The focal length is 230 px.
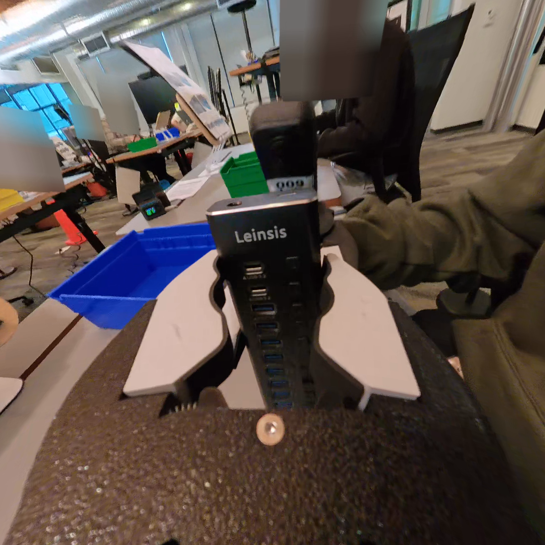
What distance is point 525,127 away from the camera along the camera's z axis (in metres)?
2.570

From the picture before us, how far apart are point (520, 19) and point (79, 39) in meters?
7.468

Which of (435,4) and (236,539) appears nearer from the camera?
(236,539)

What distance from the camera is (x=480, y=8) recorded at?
244.4 cm

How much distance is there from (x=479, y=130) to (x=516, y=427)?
4.273 meters

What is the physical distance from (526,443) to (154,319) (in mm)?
306

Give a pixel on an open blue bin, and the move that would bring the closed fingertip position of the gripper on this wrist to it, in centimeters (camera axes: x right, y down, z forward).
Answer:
(118,283), offset (-32.8, 3.3, 34.4)

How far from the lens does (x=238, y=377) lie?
0.305 meters

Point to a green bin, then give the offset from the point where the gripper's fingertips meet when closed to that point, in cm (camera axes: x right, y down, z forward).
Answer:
(244, 176), offset (-8.8, -29.3, 58.5)

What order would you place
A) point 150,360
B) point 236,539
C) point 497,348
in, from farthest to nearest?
point 497,348
point 150,360
point 236,539

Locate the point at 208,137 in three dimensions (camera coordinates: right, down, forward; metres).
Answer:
(-0.282, -0.596, 1.010)

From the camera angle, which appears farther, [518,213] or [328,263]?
[518,213]

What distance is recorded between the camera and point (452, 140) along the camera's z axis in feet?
9.513

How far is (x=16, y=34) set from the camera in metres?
4.263

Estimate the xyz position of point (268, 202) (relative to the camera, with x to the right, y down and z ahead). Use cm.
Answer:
(-0.2, -3.1, 10.2)

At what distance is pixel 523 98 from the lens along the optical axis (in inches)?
100.15

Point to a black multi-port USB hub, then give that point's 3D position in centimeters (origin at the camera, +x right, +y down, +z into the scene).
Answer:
(262,236), at (-0.5, -1.7, 10.6)

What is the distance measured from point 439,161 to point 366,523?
3.283 metres

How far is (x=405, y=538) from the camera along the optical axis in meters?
0.036

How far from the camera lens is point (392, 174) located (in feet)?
3.290
